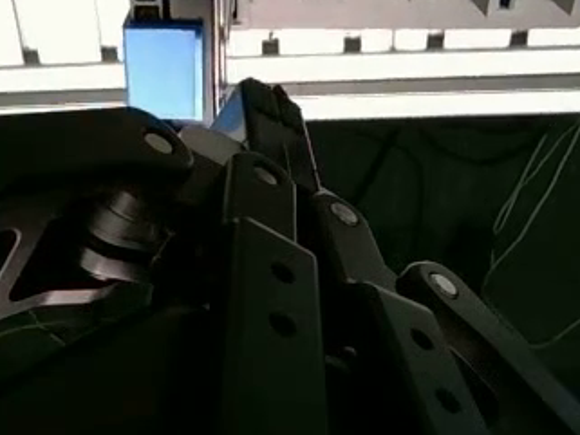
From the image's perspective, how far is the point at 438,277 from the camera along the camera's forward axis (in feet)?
0.419

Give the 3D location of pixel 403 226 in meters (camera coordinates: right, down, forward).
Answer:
(0.224, 0.017, 1.469)

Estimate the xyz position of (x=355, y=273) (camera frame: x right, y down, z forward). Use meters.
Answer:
(0.010, 0.009, 0.115)

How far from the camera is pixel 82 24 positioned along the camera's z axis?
335mm

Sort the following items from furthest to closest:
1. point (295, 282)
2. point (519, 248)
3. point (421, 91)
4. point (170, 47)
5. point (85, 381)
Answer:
point (519, 248) > point (421, 91) > point (170, 47) > point (295, 282) > point (85, 381)

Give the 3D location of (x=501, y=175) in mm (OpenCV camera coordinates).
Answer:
(402, -81, 1424)

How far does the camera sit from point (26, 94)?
1.169 feet

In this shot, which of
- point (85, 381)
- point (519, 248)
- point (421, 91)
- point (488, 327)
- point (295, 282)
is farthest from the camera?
point (519, 248)

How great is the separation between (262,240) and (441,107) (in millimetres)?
290

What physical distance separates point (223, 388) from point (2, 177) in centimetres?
4.0

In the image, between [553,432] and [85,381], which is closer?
[85,381]

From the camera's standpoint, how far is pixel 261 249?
9.8 cm

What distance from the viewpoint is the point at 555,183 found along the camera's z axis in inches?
57.01

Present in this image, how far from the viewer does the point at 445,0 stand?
0.330 metres

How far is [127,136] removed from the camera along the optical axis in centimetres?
11.0

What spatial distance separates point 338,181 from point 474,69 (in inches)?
40.51

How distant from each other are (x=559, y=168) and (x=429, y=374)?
56.32 inches

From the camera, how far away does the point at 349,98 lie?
1.207ft

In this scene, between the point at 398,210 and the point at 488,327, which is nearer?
the point at 488,327

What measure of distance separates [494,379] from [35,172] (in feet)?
0.244

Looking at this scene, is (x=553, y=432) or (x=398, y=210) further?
(x=398, y=210)

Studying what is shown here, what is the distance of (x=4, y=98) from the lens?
35.7 cm

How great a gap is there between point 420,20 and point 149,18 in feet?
0.625
